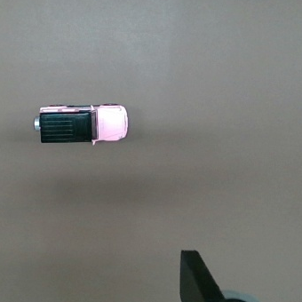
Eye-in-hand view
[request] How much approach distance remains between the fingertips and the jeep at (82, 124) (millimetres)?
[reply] About 249 millimetres, forward only.
